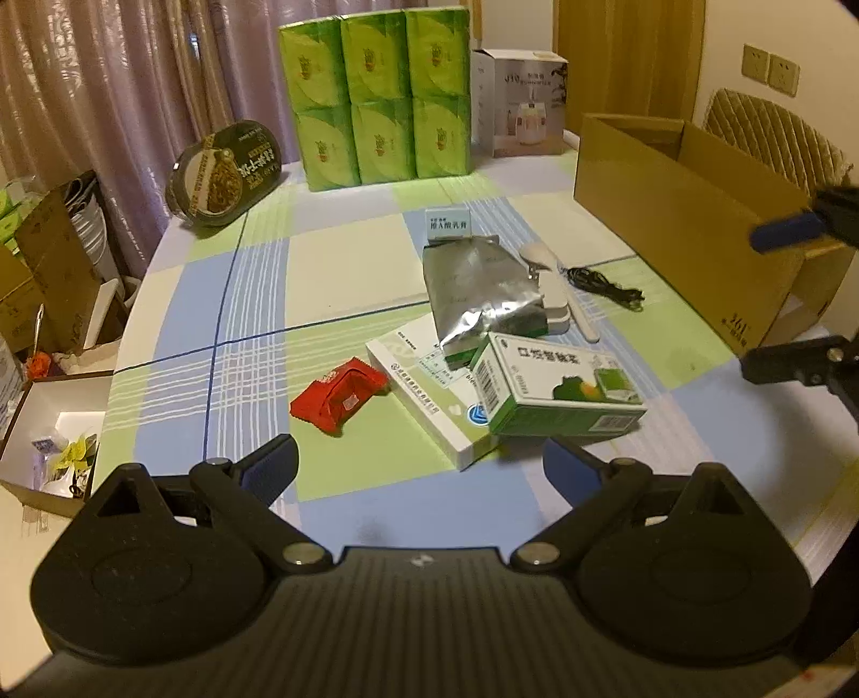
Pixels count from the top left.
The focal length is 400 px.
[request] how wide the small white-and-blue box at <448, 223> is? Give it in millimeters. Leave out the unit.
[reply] 39
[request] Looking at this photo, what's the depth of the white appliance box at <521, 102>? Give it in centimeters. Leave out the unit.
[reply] 55.3
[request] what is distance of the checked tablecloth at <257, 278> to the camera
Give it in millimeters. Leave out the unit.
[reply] 414
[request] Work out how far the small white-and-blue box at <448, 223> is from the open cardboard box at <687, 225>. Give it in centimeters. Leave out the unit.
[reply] 24.1
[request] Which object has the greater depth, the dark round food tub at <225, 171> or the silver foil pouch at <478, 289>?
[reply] dark round food tub
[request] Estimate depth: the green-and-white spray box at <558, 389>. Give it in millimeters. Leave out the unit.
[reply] 222
